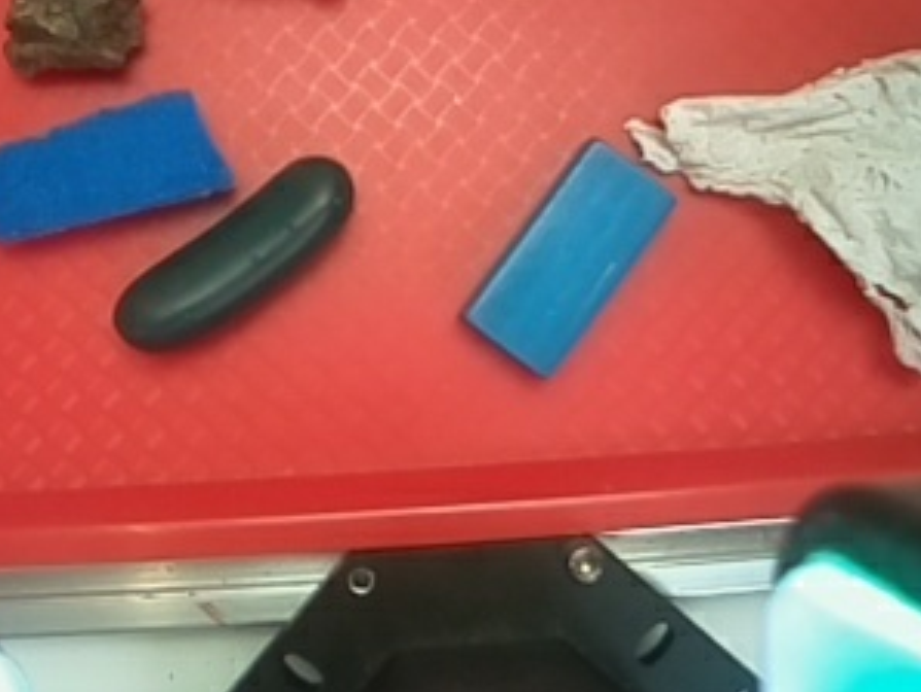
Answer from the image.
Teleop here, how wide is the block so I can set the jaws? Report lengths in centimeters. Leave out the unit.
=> 2.9
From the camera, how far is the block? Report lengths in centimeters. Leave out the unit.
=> 26.9
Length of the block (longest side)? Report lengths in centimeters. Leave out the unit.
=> 6.1
